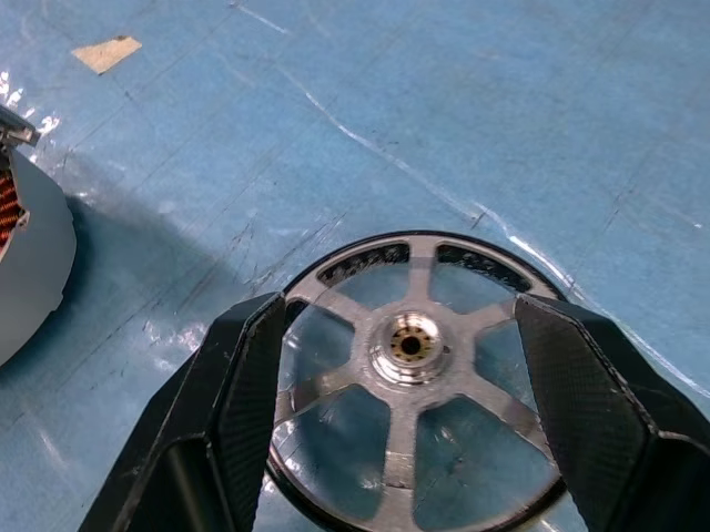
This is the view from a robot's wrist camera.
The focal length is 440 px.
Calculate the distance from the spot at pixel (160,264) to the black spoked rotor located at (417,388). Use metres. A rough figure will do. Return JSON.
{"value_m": 0.10}
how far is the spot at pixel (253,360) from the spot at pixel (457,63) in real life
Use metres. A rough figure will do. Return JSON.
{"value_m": 0.16}
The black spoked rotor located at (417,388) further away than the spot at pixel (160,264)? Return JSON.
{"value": false}
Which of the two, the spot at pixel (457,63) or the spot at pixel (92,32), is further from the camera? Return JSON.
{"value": "spot at pixel (92,32)"}
